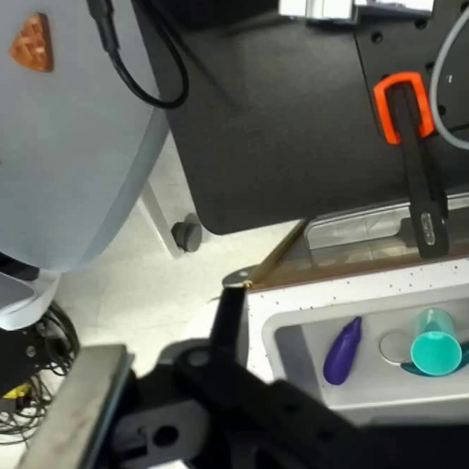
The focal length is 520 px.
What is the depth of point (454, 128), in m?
0.29
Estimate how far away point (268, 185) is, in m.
0.34
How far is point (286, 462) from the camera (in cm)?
8.3
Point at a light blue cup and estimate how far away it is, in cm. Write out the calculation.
Location: (435, 351)
Edges: (411, 349), (454, 336)
Span in pixels = √((454 - 411)² + (349 - 336)²) = 45 px
True span ≈ 4.5 cm
Distance = focal length · true span / span in pixels = 520 · 4.5 / 45 = 52.0 cm
